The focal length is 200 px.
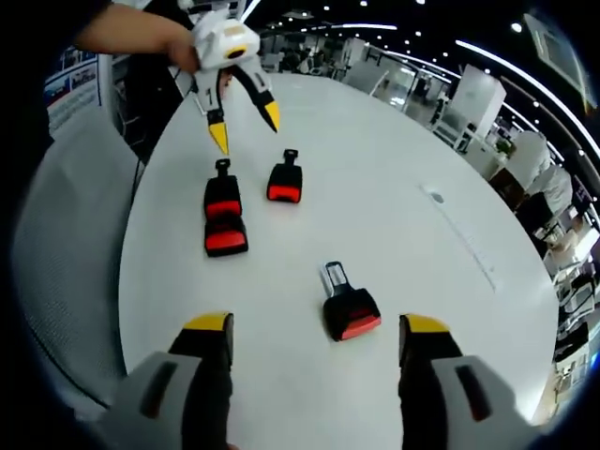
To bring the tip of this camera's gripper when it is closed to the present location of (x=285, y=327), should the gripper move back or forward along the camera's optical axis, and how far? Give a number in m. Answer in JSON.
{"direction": "forward", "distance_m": 0.057}

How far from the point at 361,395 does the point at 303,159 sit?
15.46 inches

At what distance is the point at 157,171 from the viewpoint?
0.975ft

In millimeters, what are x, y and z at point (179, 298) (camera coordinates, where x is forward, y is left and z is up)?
(176, 140, -76)

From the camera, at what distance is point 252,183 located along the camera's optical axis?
0.310 m

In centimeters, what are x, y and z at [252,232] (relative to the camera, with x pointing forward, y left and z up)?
(25.0, 7.0, -0.3)

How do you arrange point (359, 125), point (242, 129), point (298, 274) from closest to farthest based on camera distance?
1. point (298, 274)
2. point (242, 129)
3. point (359, 125)

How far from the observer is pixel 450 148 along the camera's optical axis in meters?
0.767

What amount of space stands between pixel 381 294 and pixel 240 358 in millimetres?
175

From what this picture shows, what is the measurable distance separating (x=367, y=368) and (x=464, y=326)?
0.179m

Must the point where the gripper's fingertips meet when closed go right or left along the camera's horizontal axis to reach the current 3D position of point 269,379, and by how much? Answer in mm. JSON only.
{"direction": "left", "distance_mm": 40}

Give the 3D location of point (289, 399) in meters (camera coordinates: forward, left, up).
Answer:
(0.135, 0.017, -0.160)

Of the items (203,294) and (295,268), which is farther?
(295,268)

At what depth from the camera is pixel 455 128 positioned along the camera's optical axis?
76.76 inches

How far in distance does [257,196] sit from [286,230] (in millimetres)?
77

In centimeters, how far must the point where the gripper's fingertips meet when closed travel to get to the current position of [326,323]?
7.8

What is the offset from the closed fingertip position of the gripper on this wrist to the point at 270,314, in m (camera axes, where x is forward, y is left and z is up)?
(0.063, 0.042, -0.026)

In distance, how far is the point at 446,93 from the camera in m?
3.103

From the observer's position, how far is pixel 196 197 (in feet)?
0.890

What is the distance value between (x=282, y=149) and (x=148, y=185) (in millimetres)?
283

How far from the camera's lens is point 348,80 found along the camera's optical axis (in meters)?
1.350

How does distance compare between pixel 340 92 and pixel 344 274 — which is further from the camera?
pixel 340 92

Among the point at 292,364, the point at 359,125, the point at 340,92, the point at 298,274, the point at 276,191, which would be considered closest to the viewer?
the point at 292,364

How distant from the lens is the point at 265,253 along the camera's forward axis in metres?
0.233

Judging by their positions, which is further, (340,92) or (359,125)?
(340,92)

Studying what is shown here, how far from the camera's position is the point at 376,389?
0.484ft

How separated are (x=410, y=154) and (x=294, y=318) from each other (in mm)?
577
